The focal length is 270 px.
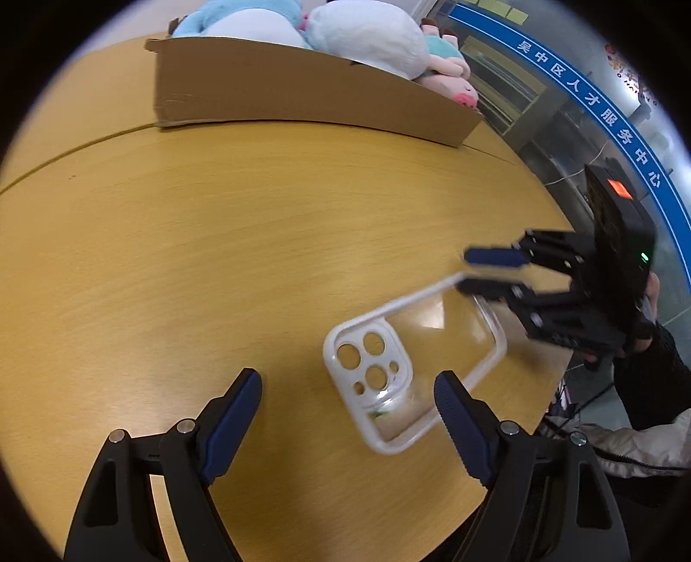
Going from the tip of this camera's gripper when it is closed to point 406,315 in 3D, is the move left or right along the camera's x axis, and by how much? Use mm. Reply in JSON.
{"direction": "right", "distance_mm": 41}

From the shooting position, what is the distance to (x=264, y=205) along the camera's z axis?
0.17m

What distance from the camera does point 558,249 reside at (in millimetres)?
184

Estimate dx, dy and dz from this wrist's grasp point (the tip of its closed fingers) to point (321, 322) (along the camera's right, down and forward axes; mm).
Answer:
(-13, -21, 17)

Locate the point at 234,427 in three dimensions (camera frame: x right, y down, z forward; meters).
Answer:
(-0.039, 0.046, 0.080)

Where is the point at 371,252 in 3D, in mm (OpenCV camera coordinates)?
(18, -32, 184)

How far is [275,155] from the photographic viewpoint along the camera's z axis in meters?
0.19

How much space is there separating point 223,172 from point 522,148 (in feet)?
3.12

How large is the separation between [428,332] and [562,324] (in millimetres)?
106

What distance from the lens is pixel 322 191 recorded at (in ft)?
0.63

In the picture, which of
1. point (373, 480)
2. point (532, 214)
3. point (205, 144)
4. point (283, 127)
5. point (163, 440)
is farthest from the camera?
point (532, 214)

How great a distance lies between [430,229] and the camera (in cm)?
22.5

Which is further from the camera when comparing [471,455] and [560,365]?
[560,365]

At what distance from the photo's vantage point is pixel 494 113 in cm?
67.2

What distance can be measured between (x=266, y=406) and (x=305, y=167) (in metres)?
0.18

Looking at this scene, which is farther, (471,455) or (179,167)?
(179,167)

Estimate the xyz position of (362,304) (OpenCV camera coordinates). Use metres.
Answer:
(0.011, 0.003, 0.163)

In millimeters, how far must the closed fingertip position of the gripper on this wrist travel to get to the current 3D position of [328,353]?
14

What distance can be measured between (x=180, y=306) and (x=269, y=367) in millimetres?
57

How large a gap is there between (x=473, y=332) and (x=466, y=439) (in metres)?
0.13

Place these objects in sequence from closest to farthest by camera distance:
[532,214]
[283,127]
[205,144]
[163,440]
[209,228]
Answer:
1. [163,440]
2. [209,228]
3. [205,144]
4. [283,127]
5. [532,214]

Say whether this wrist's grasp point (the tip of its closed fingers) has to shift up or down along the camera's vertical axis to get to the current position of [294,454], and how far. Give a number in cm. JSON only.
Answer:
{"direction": "down", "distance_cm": 4.1}

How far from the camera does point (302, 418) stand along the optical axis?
0.12 m

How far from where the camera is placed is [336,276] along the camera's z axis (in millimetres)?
164

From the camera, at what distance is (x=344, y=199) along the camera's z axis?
0.20 m

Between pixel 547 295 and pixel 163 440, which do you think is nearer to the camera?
pixel 163 440

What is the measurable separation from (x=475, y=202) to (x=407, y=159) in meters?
0.10
